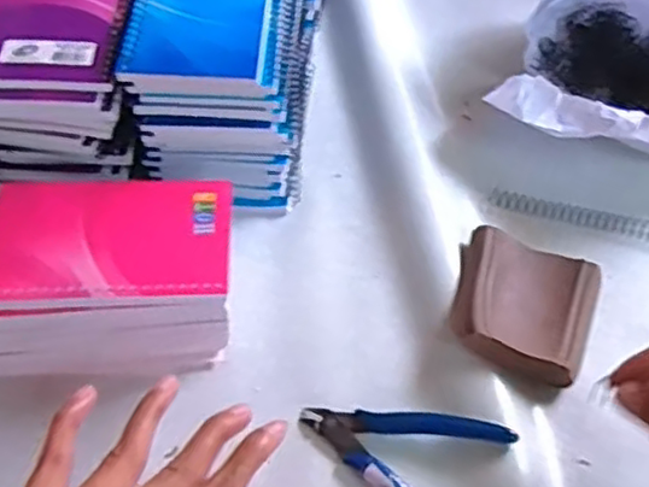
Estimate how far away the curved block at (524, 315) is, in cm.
48.3
